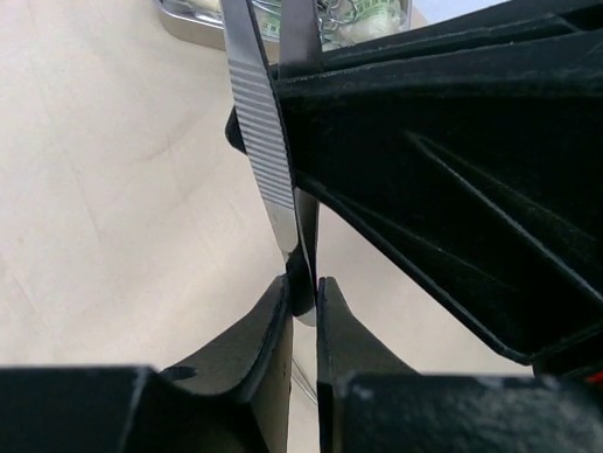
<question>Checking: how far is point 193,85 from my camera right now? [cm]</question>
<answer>42.8 centimeters</answer>
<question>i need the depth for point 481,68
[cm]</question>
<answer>7.4 centimeters</answer>
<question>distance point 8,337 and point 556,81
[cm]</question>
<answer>40.5 centimeters</answer>
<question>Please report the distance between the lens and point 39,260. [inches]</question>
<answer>14.6 inches</answer>
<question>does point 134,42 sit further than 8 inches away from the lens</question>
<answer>Yes</answer>
